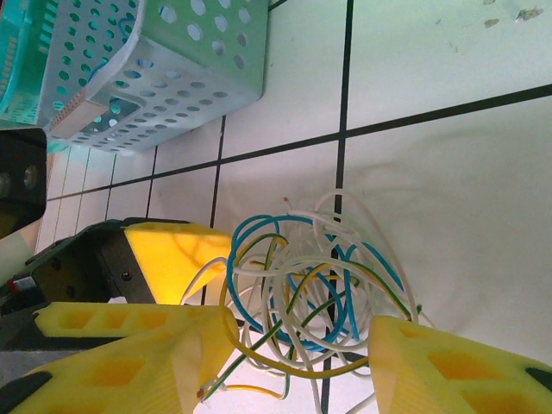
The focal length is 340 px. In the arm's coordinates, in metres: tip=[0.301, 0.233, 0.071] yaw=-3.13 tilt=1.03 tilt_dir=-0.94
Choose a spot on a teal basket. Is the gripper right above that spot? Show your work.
Teal basket: at (28, 21)
Spot straight below the gripper: (388, 329)
Error right in the image ≈ -0.237 m
Error up in the image ≈ 0.249 m
Image right, in the arm's axes = (cos(yaw), sin(yaw)) = (cos(-3.13), sin(-3.13)) = (-1.000, -0.012)
Image up, in the arm's axes = (-sin(yaw), cos(yaw)) = (0.012, -1.000)
Move = error right · image right + error up · image up = -0.237 · (-1.000, -0.012) + 0.249 · (0.012, -1.000) = (0.240, -0.246) m
Target = tip + move = (0.301, 0.233) + (0.240, -0.246) = (0.541, -0.013) m
Length of the move = √(0.240² + (-0.246)²) = 0.344 m
Lined up (within 0.02 m)? 0.344 ≥ 0.02, so no
